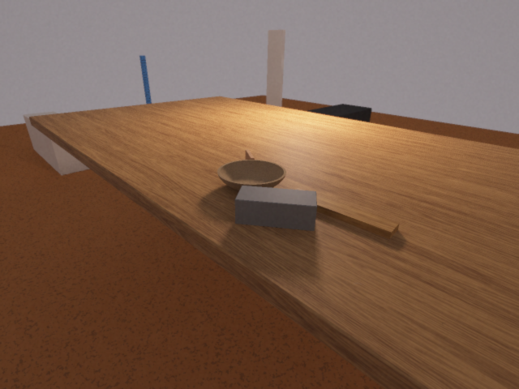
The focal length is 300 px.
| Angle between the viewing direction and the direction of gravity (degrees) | 64° |
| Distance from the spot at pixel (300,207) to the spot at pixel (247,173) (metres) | 0.188 m |
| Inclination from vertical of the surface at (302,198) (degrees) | 90° |
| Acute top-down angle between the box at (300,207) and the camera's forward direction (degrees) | 82° |
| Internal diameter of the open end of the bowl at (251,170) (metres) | 0.106 m |
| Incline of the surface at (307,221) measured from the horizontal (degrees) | 90° |
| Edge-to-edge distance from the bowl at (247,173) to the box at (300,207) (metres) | 0.021 m |
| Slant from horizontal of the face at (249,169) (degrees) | 42° |
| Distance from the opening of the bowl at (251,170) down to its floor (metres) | 0.022 m |
